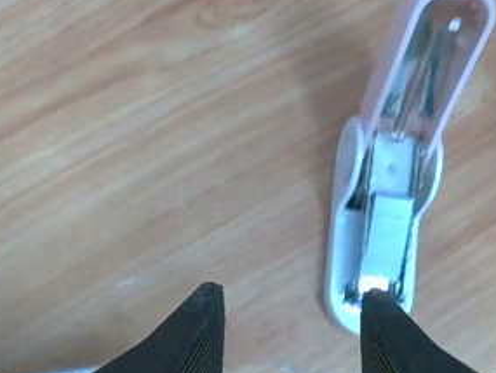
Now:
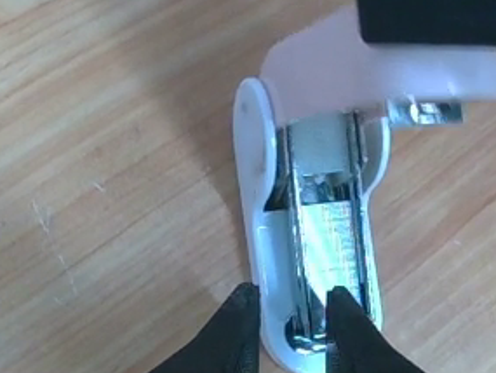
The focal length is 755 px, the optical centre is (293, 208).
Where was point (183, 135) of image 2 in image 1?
[282, 152]
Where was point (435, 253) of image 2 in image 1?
[457, 252]
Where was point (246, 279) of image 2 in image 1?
[318, 257]
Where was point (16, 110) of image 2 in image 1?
[171, 127]
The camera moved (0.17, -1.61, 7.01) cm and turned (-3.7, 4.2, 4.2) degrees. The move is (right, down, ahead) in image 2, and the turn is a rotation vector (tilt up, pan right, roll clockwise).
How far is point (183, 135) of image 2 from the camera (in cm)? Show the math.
Match in image 1: (282, 152)
Lens distortion: small
Corrected for the turn = (282, 152) rotated by (3.7, -4.2, -4.2) degrees = (220, 105)
Disparity in x = 220 - 183 = 37 px
Pixels from centre = 220 - 293 = -73 px
Depth = (focal length * move right - pixels from centre * move ahead) / disparity = (755 * 0.17 - (-73) * 7.01) / 37 = (128.35 - (-511.73)) / 37 = 640.08 / 37 = 17.3 cm
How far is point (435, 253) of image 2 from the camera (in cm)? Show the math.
Match in image 1: (457, 252)
Lens distortion: small
Corrected for the turn = (457, 252) rotated by (3.7, -4.2, -4.2) degrees = (401, 193)
Disparity in y = 193 - 253 = -60 px
Pixels from centre = 193 - 208 = -15 px
Depth = (focal length * move down - pixels from centre * move ahead) / disparity = (755 * (-1.61) - (-15) * 7.01) / (-60) = (-1215.55 - (-105.15)) / (-60) = -1110.4 / (-60) = 18.5 cm
